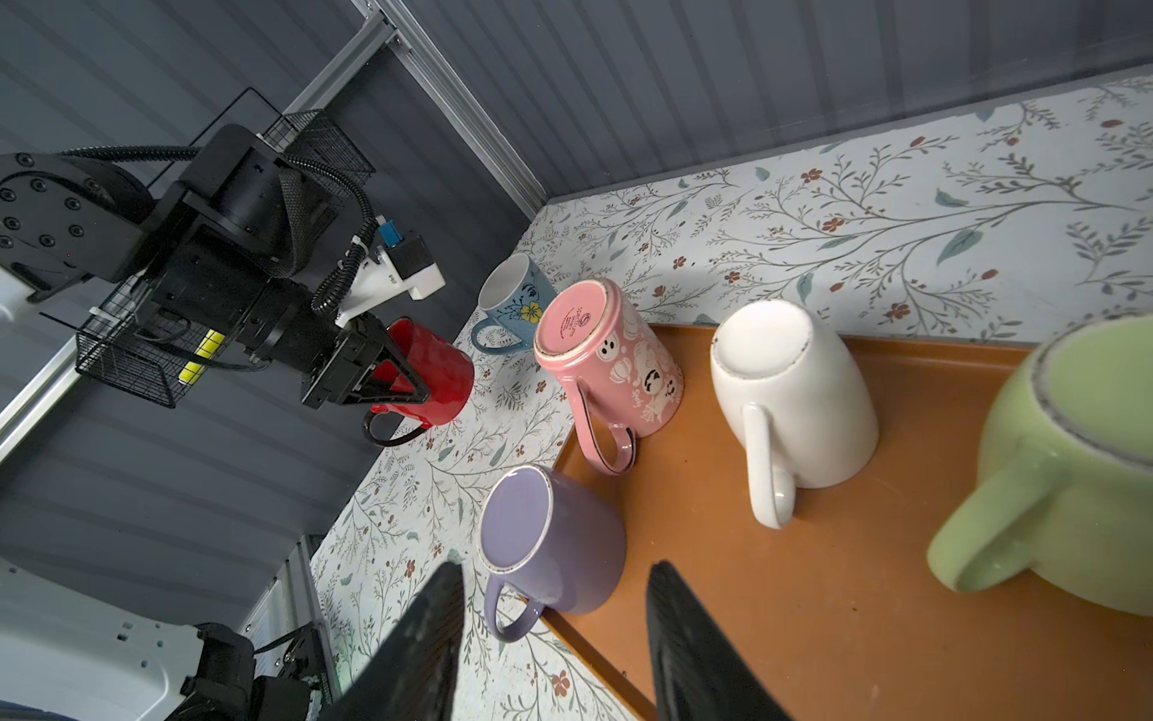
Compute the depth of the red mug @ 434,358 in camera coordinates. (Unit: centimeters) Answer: 39.7
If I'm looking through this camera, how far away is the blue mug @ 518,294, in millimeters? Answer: 441
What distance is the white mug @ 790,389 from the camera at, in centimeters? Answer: 20.7
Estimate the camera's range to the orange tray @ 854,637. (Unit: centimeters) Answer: 21.1
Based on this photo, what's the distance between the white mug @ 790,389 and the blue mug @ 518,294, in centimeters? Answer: 29.6
